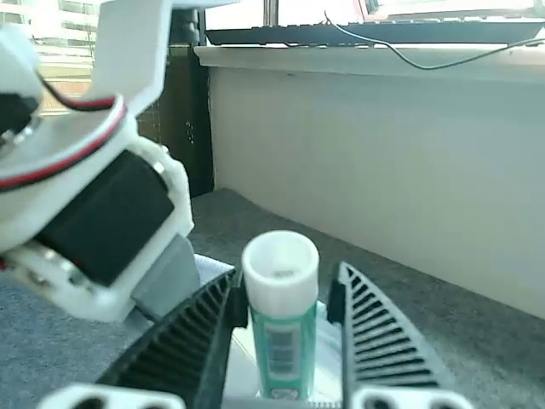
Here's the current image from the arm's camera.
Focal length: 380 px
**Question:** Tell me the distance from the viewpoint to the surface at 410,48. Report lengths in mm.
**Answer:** 405 millimetres

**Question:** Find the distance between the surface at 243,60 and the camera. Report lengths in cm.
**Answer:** 58.3 centimetres

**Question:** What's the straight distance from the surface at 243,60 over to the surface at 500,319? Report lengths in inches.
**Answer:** 18.6 inches

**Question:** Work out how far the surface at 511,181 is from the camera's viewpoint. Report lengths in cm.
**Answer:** 38.2 centimetres

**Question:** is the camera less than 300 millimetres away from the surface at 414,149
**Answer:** no

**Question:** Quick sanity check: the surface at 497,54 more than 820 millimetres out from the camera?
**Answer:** no

